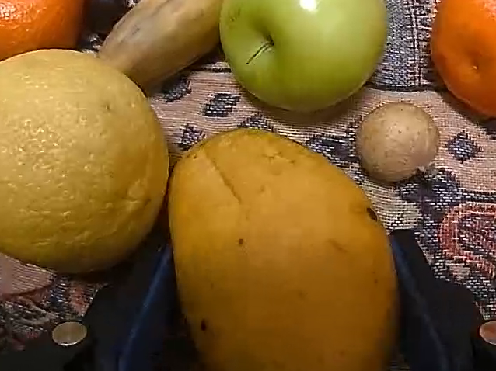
Scanning the photo bottom row first and moving up, which gets encountered later, the mango or the short banana?
the short banana
A snug case is made for the small tan round fruit at pixel (396, 139) and another for the mango. Which case should the gripper reach for to store the small tan round fruit at pixel (396, 139), the bigger box or the smaller box?
the smaller box
If the two were slid sideways, each keeping its distance from the camera, until they overlapped in the picture, which of the short banana or the mango would be on top?
the mango
To touch the short banana and then the green apple, should the gripper travel to the right or left?
right
A horizontal line sweeps down the photo from the top edge. Which of the short banana or the small tan round fruit at pixel (396, 139) does it touch first?
the short banana
If the small tan round fruit at pixel (396, 139) started tipping sideways toward the mango, which side of the small tan round fruit at pixel (396, 139), left or right as the camera sees it, would need a brace?
left
